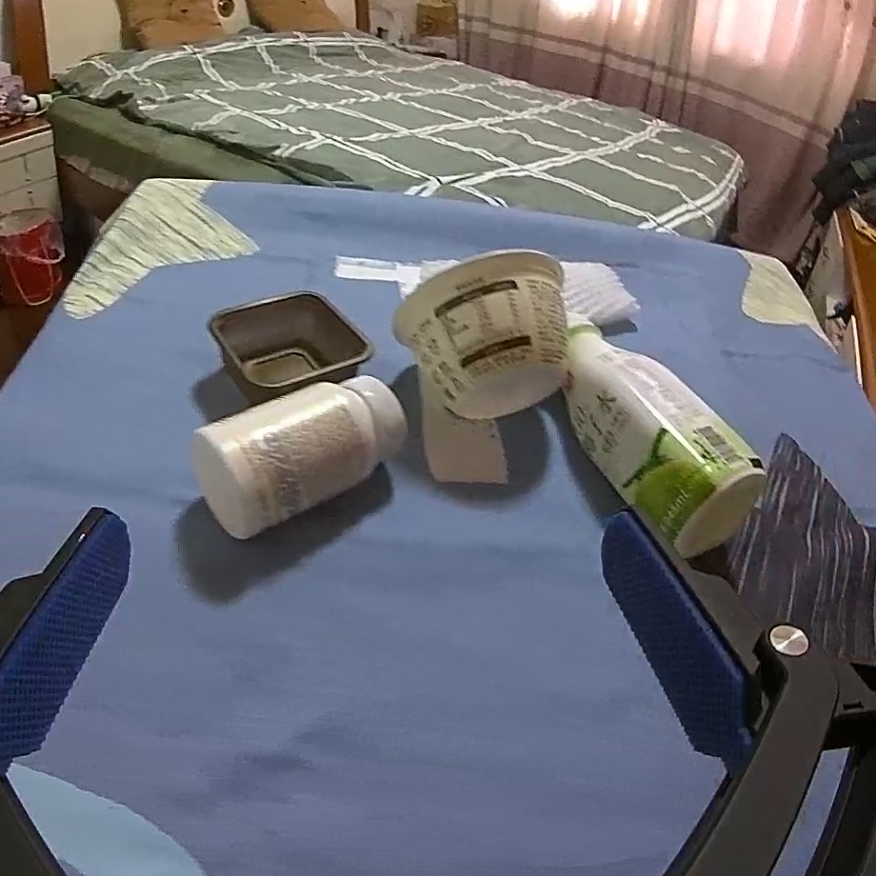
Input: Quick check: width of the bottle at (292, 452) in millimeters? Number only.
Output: 44
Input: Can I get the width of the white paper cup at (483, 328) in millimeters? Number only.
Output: 77
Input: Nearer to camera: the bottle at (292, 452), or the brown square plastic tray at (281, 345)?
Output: bottle
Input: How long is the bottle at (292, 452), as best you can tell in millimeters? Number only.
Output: 90
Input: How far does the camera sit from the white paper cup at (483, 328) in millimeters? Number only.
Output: 261
